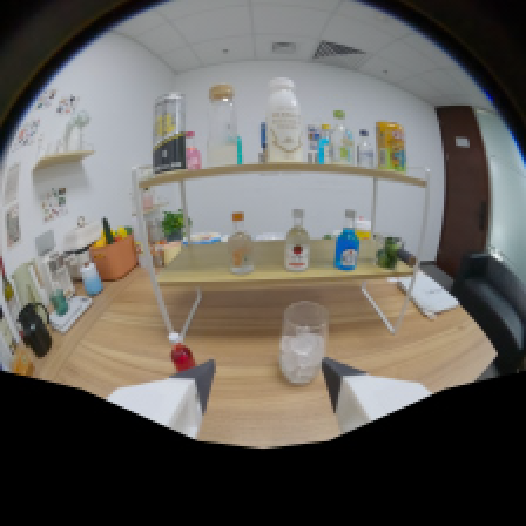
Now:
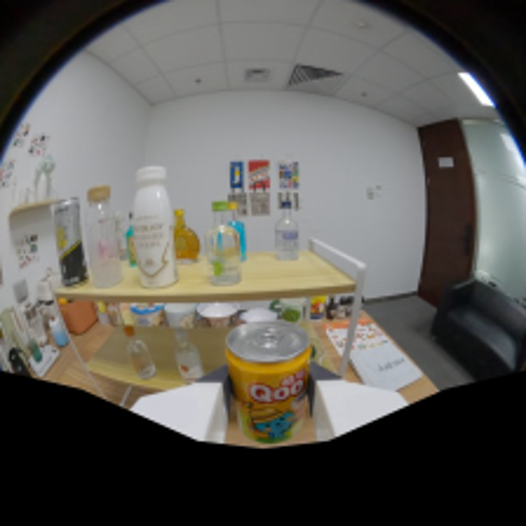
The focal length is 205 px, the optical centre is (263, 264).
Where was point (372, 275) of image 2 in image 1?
hidden
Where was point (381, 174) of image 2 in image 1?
hidden
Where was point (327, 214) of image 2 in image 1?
[354, 177]
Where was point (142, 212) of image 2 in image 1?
[283, 104]
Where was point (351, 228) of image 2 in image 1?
hidden
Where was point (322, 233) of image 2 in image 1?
[350, 194]
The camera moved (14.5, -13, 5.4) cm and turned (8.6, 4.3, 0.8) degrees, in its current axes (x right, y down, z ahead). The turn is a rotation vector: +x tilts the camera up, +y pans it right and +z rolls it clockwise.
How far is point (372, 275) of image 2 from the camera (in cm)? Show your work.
Match in image 1: hidden, so can't triangulate
Estimated depth ≈ 225.8 cm
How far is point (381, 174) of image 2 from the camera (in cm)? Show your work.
Match in image 1: hidden, so can't triangulate
Estimated depth ≈ 195.1 cm
